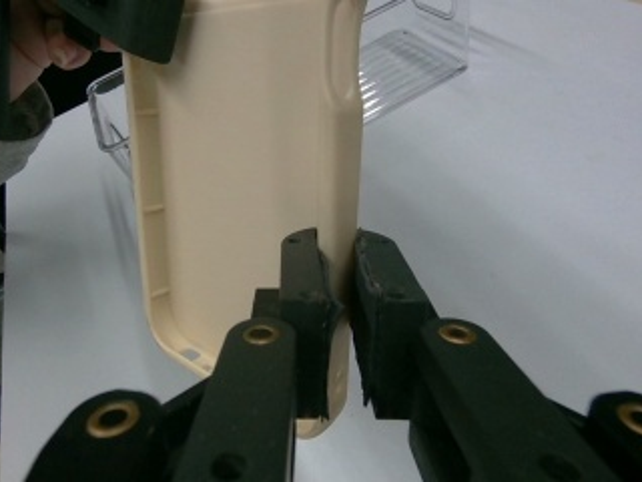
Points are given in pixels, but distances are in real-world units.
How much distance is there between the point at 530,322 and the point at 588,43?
0.750 feet

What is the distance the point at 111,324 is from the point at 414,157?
213 millimetres

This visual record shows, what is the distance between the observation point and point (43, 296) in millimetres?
281

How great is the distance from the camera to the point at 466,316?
20.6cm

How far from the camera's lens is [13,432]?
221 mm

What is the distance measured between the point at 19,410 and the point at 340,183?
249 millimetres

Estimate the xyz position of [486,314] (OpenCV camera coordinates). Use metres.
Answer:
(0.076, 0.034, 0.204)

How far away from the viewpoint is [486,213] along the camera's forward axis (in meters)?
0.240

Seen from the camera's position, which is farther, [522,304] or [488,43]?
[488,43]

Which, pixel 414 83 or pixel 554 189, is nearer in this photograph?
pixel 554 189

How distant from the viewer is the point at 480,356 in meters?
0.063

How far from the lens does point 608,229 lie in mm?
217

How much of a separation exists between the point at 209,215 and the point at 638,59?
0.310m

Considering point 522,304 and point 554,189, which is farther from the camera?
point 554,189

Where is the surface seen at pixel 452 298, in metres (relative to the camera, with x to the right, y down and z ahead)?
(0.063, 0.027, 0.213)

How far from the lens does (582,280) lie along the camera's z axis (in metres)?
0.204

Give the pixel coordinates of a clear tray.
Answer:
(416, 49)

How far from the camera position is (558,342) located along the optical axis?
189mm
